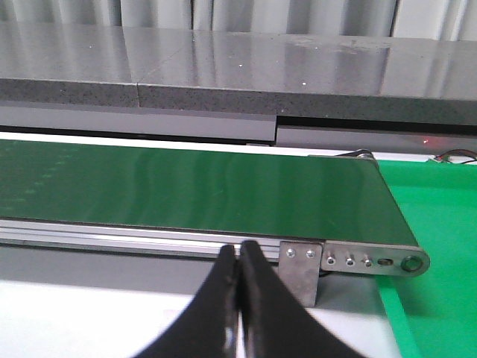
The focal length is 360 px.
Input: Forward distance along the tool axis, fingertips to the metal bracket at (300, 257)?
[a] 9 cm [b] 38 cm [c] 24 cm [d] 15 cm
Output: d
Input: What lateral offset separates the metal bracket at (300, 257) from the gripper's fingertips?
[a] left 5 cm [b] right 5 cm
Output: b
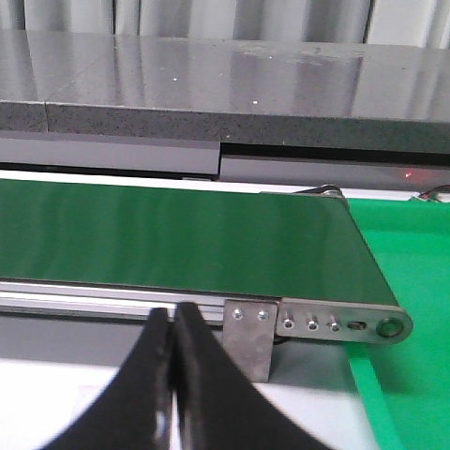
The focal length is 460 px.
Input: Forward distance along the tool axis, fingertips to the metal bracket at (248, 321)?
[a] 4 cm [b] 15 cm [c] 8 cm
Output: b
Input: What lateral offset separates the metal bracket at (248, 321) from the gripper's fingertips?
[a] left 5 cm [b] right 5 cm
Output: b
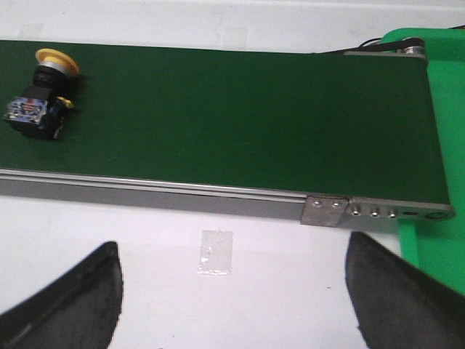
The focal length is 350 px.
Input: Forward distance along the tool axis, fingertips to the yellow cap at (49, 54)?
[a] 2 cm [b] 11 cm [c] 25 cm [d] 5 cm
Output: c
Input: What lateral offset separates the yellow cap at (49, 54) from the gripper's fingertips?
[a] left 17 cm [b] right 17 cm
Output: a
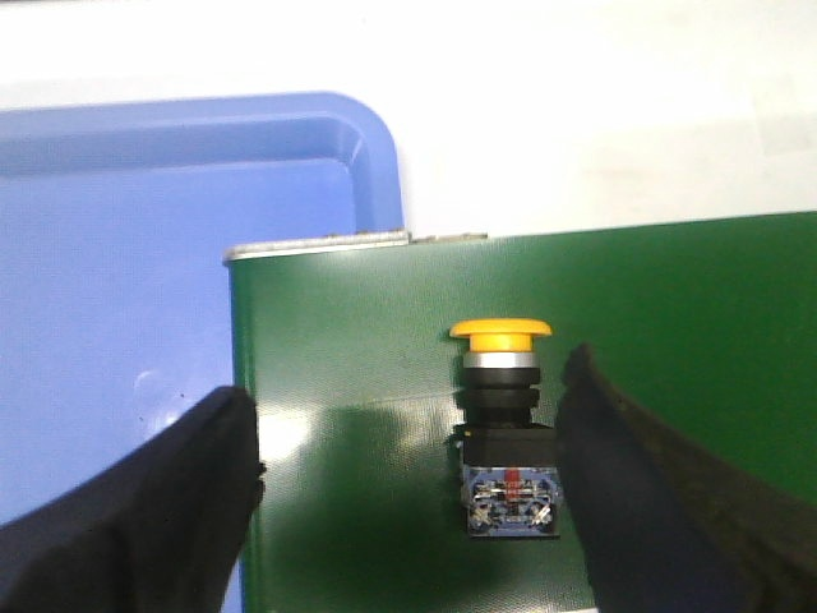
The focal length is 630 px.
Input: Forward distance along the tool axis, fingertips to the yellow cap?
[a] 11 cm [b] 7 cm
Output: a
Input: What lateral offset separates the blue tray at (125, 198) from the gripper's fingertips?
[a] right 14 cm [b] left 14 cm
Output: b
